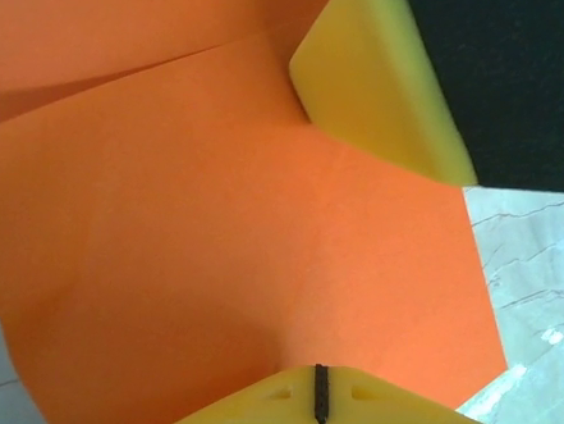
Comparing how far the point at <463, 329> and the point at <243, 231> are from the camera, the farther is the point at <463, 329>.
The vector from the point at <243, 231> to the point at <417, 167> has a length of 1.4 in.
The camera sees the point at <307, 159> at a depth of 4.0 in.
The point at <183, 53> lies at a distance from the point at <463, 329> of about 3.5 in.
From the lens, the point at <417, 167> is about 2.9 in away.
The depth of the point at <113, 183> is 3.4 in.
